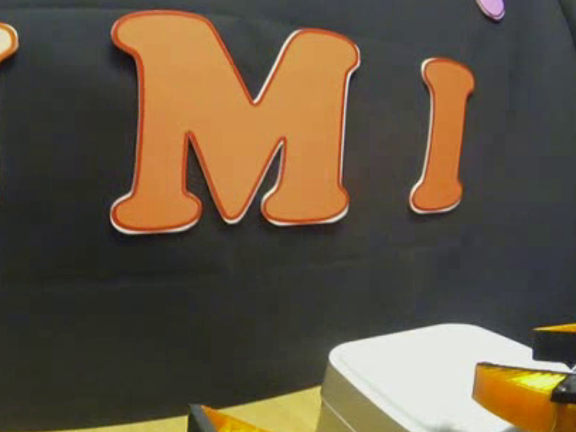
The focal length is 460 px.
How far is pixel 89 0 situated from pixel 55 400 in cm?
60.1

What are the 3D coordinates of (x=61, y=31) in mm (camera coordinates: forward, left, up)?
(434, 237, 247)

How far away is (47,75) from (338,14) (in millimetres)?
453

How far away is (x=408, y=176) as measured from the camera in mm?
775

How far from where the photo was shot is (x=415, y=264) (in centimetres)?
82.7

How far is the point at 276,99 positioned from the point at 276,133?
5.2cm

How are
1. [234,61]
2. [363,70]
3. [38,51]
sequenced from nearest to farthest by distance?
[38,51] < [234,61] < [363,70]

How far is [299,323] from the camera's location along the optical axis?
0.705m

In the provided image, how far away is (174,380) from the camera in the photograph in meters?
0.609

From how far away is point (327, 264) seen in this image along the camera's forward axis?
0.708 m

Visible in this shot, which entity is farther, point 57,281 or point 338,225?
point 338,225

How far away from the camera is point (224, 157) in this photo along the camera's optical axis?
57.7cm

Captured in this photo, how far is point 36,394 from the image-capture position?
0.500 metres

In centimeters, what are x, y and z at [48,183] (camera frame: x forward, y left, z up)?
(45.9, 26.7, 4.4)

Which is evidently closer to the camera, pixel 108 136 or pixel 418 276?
pixel 108 136

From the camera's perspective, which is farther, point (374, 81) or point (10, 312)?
point (374, 81)

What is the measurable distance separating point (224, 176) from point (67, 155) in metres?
0.203

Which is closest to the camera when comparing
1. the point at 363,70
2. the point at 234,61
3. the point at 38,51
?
the point at 38,51

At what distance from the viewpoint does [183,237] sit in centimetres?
56.7

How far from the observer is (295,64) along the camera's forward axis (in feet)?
2.019

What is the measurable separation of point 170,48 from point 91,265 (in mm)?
321

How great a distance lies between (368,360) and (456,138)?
0.595 m

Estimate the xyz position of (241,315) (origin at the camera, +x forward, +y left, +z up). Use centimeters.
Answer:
(64.1, 6.1, -16.0)
